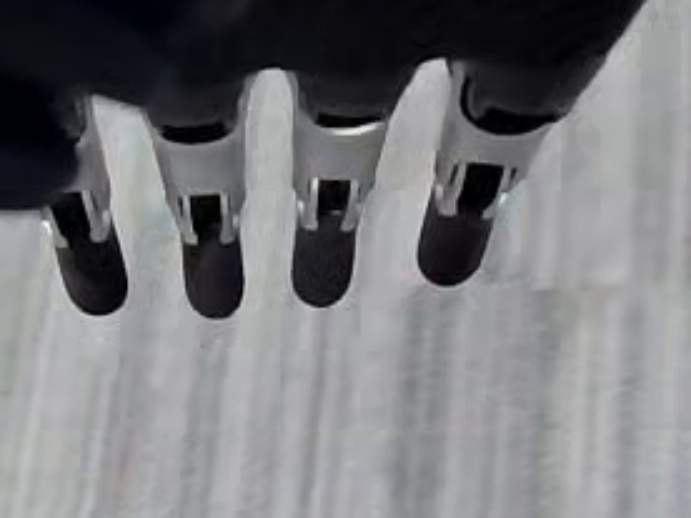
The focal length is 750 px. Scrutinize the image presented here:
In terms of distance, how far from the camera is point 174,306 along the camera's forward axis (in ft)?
2.22

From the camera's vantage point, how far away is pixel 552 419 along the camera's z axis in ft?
1.98

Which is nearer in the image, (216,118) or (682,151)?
(216,118)

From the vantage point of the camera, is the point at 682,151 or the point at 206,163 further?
the point at 682,151

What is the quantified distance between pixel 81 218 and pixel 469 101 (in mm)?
66

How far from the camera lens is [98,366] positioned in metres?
0.66

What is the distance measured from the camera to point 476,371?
0.62 m

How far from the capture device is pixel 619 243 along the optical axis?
0.65 meters

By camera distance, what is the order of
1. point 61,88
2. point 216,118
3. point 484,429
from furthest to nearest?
point 484,429, point 216,118, point 61,88

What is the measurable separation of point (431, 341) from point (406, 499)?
0.13m

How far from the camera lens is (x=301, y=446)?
0.61m

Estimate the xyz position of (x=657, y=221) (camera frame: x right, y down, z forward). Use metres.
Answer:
(0.231, -0.022, 0.656)

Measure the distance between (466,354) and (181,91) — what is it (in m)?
0.56

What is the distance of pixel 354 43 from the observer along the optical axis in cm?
9.9

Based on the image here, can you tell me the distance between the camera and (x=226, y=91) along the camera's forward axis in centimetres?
11.0

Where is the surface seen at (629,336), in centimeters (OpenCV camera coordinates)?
(20.9, 6.3, 62.4)

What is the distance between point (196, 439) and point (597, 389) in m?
0.32

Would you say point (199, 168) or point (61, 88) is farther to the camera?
point (199, 168)

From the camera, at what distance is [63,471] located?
62.9 cm

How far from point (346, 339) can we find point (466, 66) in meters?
0.54

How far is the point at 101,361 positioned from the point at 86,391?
31 mm

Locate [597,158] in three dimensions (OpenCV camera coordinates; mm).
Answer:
(192, -73, 683)

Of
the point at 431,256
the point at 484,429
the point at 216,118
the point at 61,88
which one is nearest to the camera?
the point at 61,88
